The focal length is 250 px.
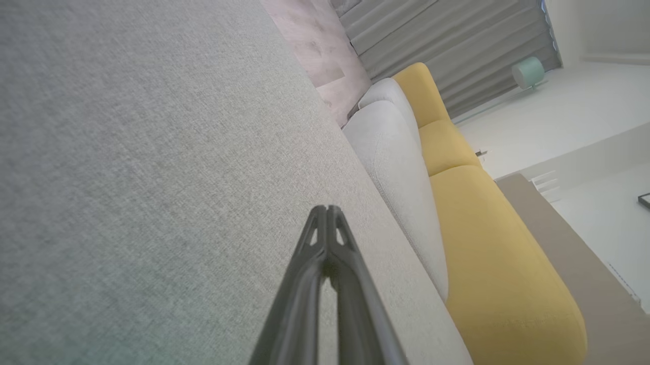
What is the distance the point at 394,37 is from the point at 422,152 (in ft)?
6.554

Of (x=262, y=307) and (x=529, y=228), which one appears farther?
(x=529, y=228)

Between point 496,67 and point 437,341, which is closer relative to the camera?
point 437,341

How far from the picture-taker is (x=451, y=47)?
9.996 ft

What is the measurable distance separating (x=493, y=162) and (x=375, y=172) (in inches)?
72.28

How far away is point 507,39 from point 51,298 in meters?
4.034

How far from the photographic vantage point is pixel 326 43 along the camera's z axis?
208.9cm

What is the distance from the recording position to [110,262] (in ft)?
0.329

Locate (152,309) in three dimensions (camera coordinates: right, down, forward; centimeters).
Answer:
(-7.6, 5.1, 10.7)

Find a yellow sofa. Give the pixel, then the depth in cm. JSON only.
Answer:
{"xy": [487, 253], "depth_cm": 92.5}

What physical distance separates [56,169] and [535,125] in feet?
9.492

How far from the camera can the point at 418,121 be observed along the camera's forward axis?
2699 mm

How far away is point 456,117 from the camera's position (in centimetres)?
337.3

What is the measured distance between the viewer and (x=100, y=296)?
94 mm

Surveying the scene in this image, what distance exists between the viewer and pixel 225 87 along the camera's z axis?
7.55 inches

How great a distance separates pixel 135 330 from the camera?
0.100m

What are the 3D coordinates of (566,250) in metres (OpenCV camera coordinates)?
(1.058, 0.249, 1.039)

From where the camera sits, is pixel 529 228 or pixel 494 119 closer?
pixel 529 228
